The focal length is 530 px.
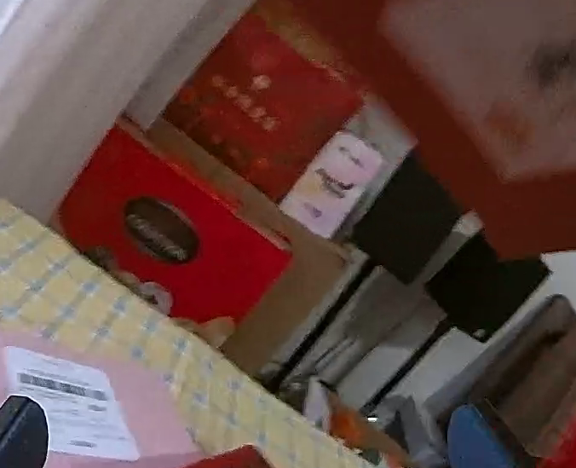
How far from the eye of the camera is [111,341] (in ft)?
1.148

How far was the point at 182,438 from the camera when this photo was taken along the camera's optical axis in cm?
24.8

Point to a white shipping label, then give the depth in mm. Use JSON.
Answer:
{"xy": [71, 406], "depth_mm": 208}

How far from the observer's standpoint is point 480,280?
103.0cm

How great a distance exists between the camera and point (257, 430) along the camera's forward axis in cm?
38.6

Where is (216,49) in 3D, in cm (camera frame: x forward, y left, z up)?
(73.9, 10.3, 27.4)

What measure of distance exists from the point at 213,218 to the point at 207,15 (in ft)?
0.922

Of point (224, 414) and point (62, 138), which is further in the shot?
point (62, 138)

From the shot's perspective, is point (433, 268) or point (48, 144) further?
point (433, 268)

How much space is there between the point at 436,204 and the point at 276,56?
0.368 meters

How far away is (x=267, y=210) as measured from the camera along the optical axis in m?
0.767

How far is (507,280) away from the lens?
1023 mm

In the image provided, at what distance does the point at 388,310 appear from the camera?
121.5 centimetres

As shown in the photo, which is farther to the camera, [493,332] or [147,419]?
[493,332]

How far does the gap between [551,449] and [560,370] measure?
0.201 m

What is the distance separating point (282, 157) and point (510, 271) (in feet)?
1.837

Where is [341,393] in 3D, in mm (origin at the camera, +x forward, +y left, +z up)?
(1242, -134, -387)

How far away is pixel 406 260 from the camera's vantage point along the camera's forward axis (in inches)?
35.99
